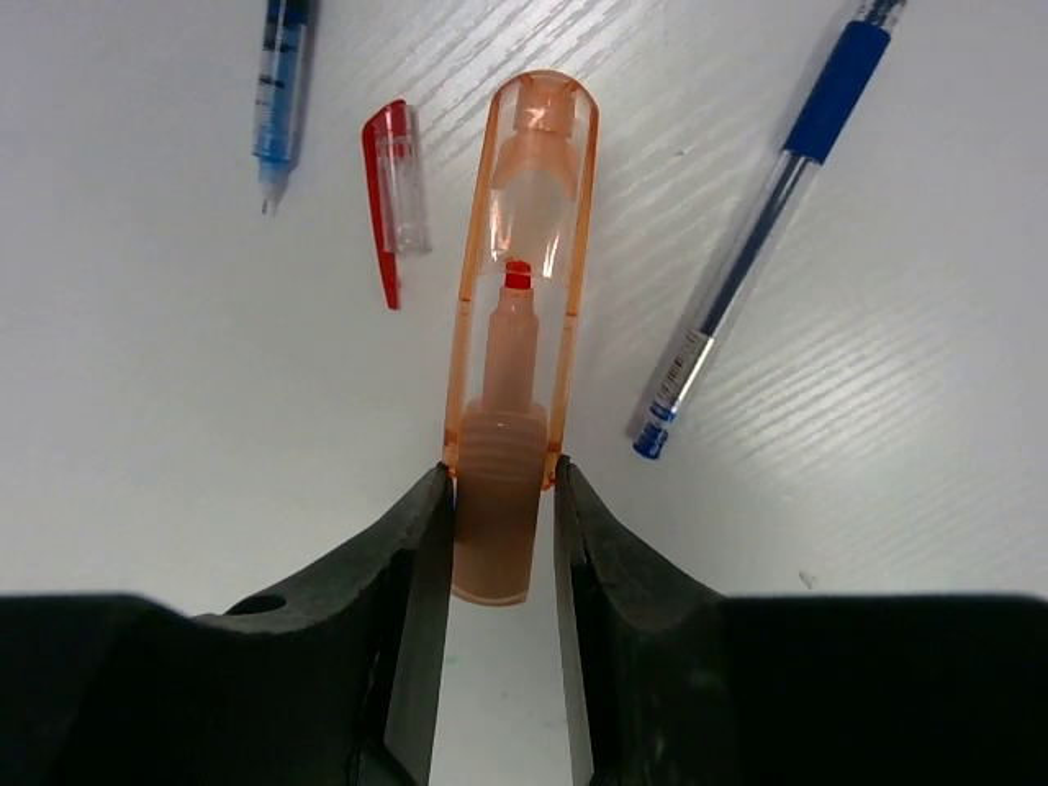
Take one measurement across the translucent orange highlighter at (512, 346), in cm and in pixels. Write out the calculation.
Actual size: about 12.0 cm
Edge pixels: (481, 604), (547, 72)
Apparent size = sqrt((547 - 481)^2 + (604 - 72)^2) = 536 px
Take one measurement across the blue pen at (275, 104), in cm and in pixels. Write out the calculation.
Actual size: about 1.1 cm
Edge pixels: (255, 103), (299, 107)
Apparent size = sqrt((299 - 255)^2 + (107 - 103)^2) = 44 px
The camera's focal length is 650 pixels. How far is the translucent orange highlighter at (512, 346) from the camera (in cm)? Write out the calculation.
Distance = focal length * actual size / apparent size = 650 * 12.0 / 536 = 14.6 cm
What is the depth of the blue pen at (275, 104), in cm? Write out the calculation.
Distance = focal length * actual size / apparent size = 650 * 1.1 / 44 = 16.3 cm
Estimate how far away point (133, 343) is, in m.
0.19
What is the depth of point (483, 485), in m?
0.15
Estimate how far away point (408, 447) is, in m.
0.19
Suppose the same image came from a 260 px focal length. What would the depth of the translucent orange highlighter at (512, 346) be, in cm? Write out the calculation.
Distance = focal length * actual size / apparent size = 260 * 12.0 / 536 = 5.8 cm
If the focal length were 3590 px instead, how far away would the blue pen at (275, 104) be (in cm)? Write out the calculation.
Distance = focal length * actual size / apparent size = 3590 * 1.1 / 44 = 89.8 cm
